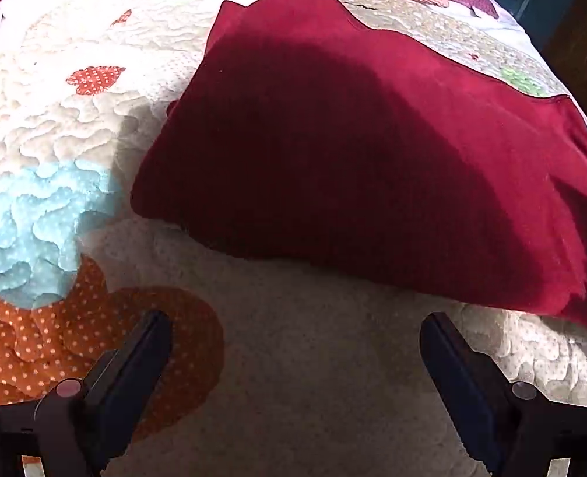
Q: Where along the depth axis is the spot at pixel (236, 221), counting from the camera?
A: 159 millimeters.
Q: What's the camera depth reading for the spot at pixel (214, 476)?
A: It's roughly 109 millimeters from the lens.
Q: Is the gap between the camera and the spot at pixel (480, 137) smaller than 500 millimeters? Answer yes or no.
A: Yes
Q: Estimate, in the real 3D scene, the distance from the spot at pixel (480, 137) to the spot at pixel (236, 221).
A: roughly 182 millimeters
